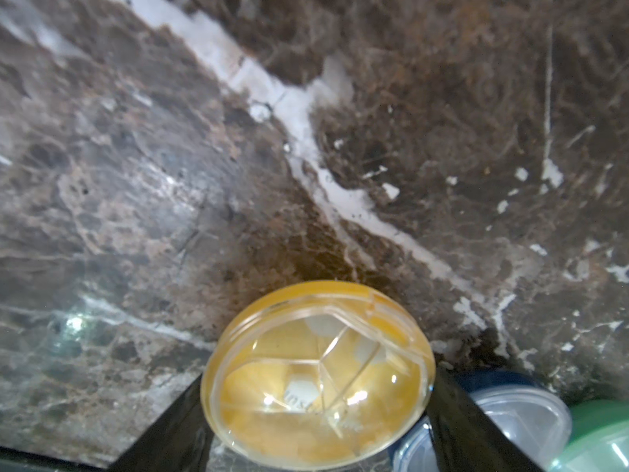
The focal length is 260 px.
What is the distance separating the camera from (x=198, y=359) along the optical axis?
10.0 centimetres

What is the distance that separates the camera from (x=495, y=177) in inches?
3.17

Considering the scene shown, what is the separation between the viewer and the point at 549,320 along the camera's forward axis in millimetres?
106

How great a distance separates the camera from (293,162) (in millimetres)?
75

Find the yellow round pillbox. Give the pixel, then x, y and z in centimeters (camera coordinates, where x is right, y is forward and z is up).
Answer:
(318,375), at (0.2, 9.7, -4.7)

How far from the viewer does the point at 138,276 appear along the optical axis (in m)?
0.085

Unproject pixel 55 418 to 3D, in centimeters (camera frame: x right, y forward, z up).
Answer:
(-10.1, 10.7, -6.6)

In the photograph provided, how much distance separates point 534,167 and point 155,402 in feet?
0.517

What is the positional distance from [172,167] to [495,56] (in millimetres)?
90

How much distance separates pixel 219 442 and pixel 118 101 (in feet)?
0.424

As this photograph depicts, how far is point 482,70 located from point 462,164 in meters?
0.023

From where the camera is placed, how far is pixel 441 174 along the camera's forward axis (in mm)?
79

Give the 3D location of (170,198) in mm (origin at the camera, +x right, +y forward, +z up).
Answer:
(-41, 76, 10)

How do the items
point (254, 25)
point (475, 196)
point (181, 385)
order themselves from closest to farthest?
point (254, 25) < point (475, 196) < point (181, 385)

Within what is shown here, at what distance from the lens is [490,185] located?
81mm

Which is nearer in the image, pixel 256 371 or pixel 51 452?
pixel 256 371

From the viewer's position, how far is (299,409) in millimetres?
98

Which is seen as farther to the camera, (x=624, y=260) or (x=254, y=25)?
(x=624, y=260)
